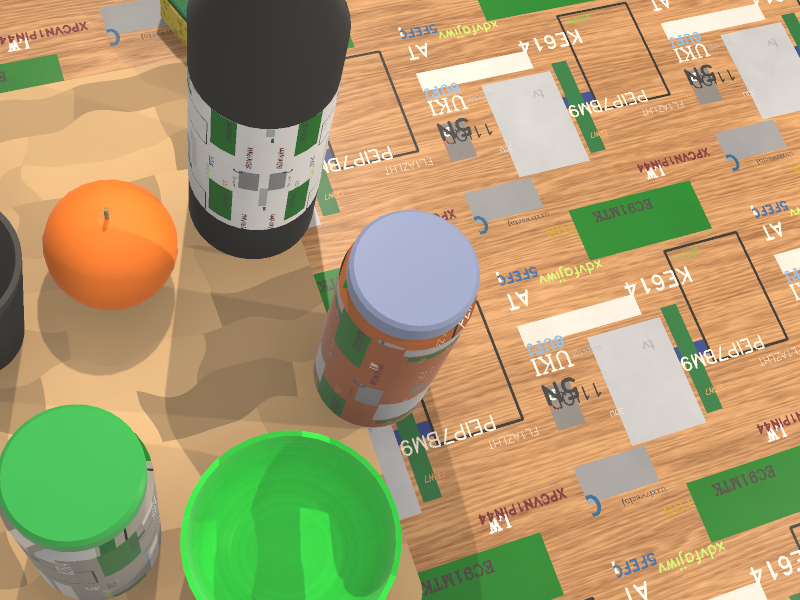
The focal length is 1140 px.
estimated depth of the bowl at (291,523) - 0.621 m
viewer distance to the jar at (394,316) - 0.515 m
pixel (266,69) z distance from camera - 0.506 m
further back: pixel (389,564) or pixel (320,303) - pixel (320,303)
